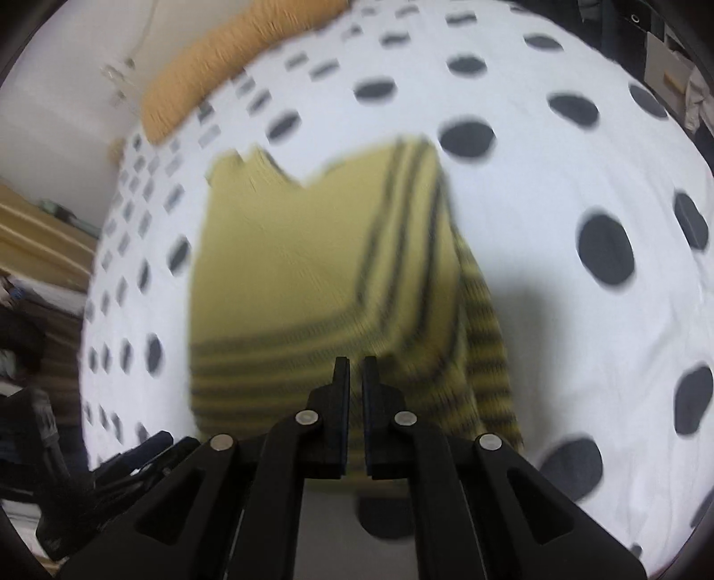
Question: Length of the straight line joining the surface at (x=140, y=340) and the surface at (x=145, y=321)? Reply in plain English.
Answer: It comes to 1.4 in.

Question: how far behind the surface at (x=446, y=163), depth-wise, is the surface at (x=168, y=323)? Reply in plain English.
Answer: It's 4.2 in deeper.

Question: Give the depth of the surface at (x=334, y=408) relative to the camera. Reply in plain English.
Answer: 3.5 in, roughly.

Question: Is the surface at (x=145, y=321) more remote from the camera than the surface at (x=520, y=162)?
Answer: yes

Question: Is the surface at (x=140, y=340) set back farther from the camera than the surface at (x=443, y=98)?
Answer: yes

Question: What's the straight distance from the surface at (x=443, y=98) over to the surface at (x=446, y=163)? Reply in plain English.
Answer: They're about 4.4 in apart.

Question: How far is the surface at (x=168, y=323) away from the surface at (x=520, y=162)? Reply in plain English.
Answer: My estimate is 18.5 in.

